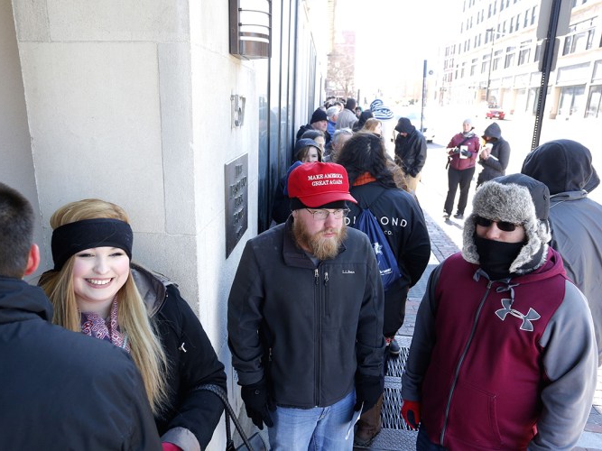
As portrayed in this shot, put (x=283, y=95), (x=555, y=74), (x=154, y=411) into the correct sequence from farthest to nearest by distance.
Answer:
(x=555, y=74), (x=283, y=95), (x=154, y=411)

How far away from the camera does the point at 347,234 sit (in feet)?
7.50

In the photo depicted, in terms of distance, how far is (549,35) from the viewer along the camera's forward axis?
4.10 metres

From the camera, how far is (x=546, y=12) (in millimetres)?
4122

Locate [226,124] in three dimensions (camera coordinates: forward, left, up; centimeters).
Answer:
(260, 45, 61)

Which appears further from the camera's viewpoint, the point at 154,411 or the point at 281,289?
the point at 281,289

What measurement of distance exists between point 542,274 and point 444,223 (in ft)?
23.2

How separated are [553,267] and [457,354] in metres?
0.58

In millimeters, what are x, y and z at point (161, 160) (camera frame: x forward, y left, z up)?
(2012, 660, 309)

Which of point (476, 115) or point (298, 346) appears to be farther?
point (476, 115)

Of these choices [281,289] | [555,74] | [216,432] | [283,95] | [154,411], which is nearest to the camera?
[154,411]

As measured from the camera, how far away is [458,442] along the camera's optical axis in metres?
2.05

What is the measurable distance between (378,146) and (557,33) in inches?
92.7

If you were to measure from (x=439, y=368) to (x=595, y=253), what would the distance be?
119cm

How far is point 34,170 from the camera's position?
208cm

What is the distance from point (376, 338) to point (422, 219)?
107 centimetres

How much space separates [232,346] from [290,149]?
7075 millimetres

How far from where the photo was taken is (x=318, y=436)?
2.48m

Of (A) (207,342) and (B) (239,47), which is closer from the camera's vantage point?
(A) (207,342)

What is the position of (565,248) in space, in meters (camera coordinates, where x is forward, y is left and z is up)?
(2.41, -1.46, -0.13)

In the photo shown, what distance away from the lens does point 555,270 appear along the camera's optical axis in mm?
1890

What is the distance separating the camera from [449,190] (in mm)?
8676

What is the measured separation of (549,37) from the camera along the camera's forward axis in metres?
4.11
